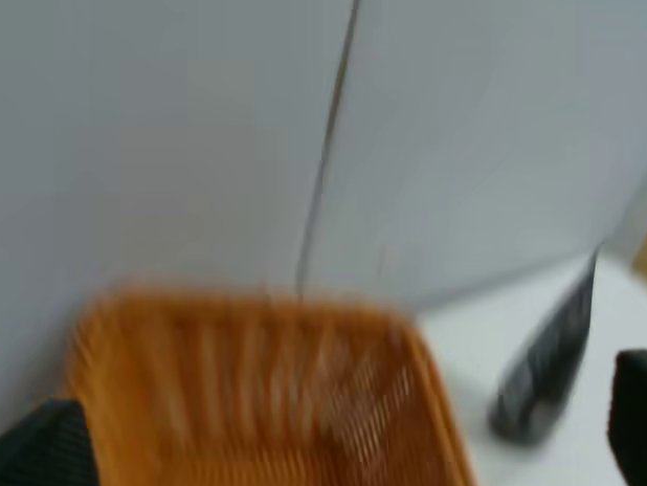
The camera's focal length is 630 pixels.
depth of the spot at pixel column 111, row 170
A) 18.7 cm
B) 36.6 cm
B) 36.6 cm
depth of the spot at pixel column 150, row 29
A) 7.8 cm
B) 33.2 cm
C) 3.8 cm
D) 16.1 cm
B) 33.2 cm
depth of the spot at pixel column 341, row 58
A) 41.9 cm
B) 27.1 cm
A) 41.9 cm
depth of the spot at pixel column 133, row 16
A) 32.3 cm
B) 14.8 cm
A) 32.3 cm
